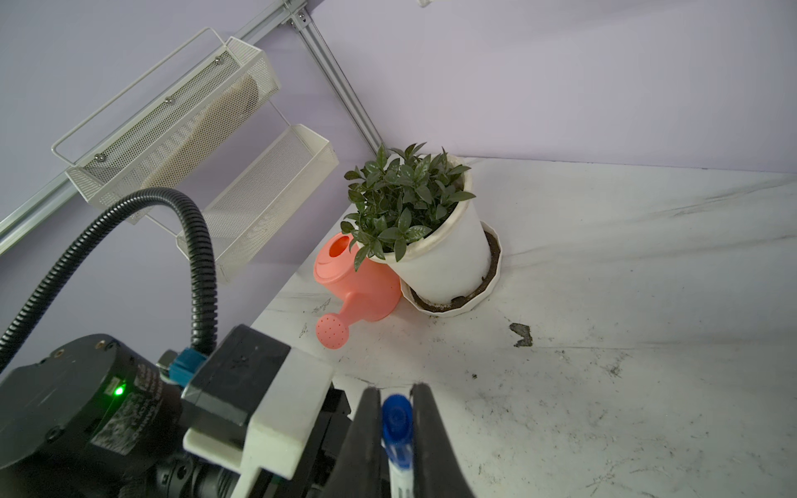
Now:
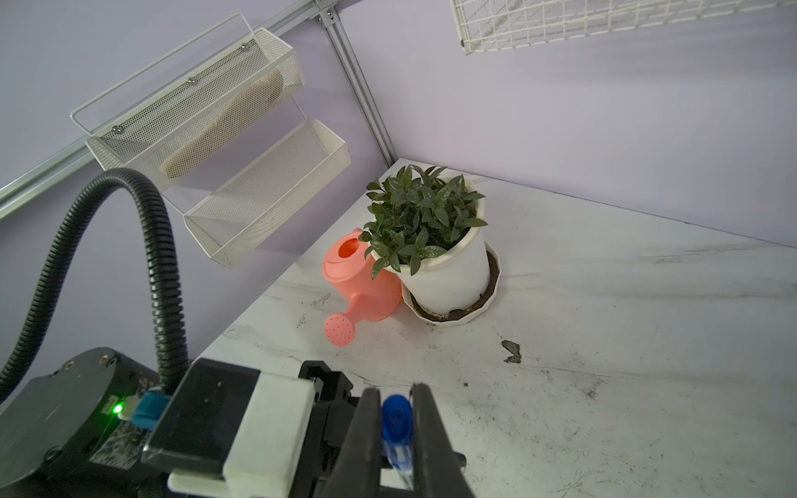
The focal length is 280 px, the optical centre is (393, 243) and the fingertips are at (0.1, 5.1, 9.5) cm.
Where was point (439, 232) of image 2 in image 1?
[427, 213]
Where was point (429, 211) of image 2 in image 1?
[411, 191]
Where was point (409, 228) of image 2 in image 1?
[394, 213]
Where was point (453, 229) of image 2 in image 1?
[439, 206]
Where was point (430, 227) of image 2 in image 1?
[415, 209]
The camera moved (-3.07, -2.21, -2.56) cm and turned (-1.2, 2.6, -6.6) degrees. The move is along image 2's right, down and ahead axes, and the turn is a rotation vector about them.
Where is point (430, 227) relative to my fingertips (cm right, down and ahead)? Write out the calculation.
Same point in image 1: (415, 209)
Lens distortion: small
Without the rotation = (415, 209) rotated by (1.2, -2.6, 6.6) degrees = (406, 205)
Disparity in x = 406 − 430 = -24 px
Pixels from centre = 406 − 393 = 13 px
Depth = (focal length × move right − pixels from centre × move ahead) ÷ disparity = (280 × (-3.07) − 13 × (-2.56)) ÷ (-24) = (-859.6 − (-33.28)) ÷ (-24) = -826.32 ÷ (-24) = 34.4 cm
Right of the camera ≈ 4.6 cm
Down from the camera ≈ -1.8 cm
Offset = (right, down, depth) − fingertips = (4.6, -1.8, 34.4) − (0.1, 5.1, 9.5) = (4.5, -6.9, 24.9) cm
Would the fingertips close on that exact spot? no
